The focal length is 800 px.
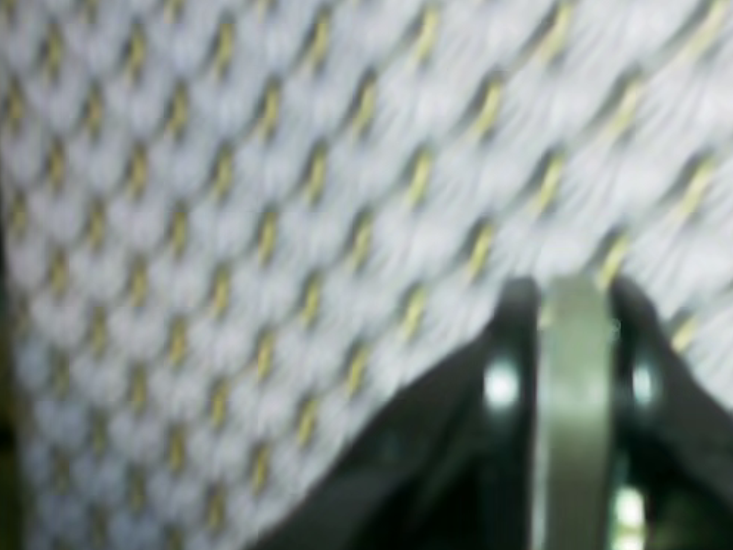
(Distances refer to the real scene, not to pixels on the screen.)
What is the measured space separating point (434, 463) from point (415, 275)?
0.15m

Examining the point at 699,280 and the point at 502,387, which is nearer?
the point at 502,387

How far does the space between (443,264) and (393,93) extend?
0.167 feet

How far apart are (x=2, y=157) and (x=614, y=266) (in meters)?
0.26

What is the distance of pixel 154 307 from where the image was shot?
1.011 feet

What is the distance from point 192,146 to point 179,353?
7.1cm

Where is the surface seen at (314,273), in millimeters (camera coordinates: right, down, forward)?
(-14, 0, 261)

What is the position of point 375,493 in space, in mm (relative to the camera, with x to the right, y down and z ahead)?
(1, 22, 79)

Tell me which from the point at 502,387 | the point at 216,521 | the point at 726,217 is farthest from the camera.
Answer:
the point at 216,521

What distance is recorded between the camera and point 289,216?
26.7cm

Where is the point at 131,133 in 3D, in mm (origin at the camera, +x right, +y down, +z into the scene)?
(-77, -47, 312)

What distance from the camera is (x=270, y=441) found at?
27.6 centimetres

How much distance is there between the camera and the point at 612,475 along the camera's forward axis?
92 mm

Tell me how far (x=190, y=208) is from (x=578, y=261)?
144 millimetres

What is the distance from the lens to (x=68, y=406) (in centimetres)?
34.2

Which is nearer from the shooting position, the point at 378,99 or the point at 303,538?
the point at 303,538

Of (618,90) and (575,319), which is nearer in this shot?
(575,319)

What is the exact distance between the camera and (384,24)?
24.2 cm

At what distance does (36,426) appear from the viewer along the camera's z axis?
356 millimetres

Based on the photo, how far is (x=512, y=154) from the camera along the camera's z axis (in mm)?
217

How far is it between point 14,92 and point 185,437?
0.15 m

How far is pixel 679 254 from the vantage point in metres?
0.19

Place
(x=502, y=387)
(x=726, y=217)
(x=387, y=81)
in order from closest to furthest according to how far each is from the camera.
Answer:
(x=502, y=387) < (x=726, y=217) < (x=387, y=81)
